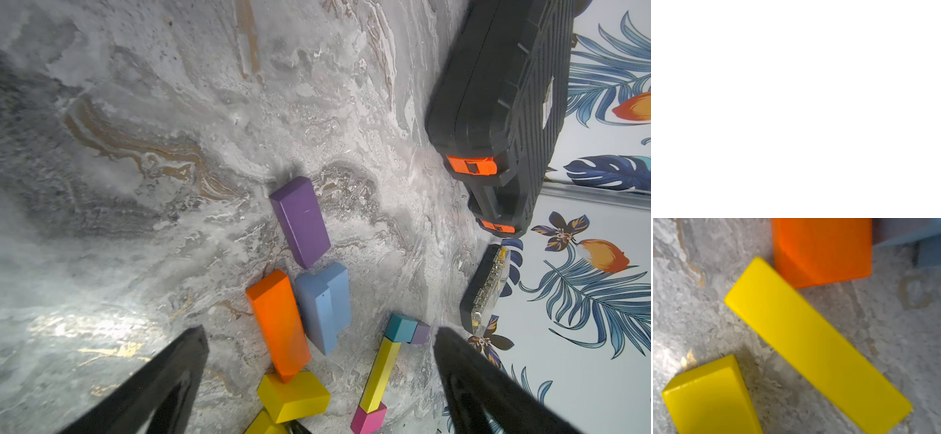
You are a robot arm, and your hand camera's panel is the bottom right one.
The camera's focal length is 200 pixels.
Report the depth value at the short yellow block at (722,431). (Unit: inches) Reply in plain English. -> The distance between the lens and the short yellow block at (722,431) is 2.9 in.
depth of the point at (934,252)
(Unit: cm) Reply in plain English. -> From where the picture was taken, the point at (934,252) is about 8.8 cm away.
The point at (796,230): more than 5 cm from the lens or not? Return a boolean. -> True
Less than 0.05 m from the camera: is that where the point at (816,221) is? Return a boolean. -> False
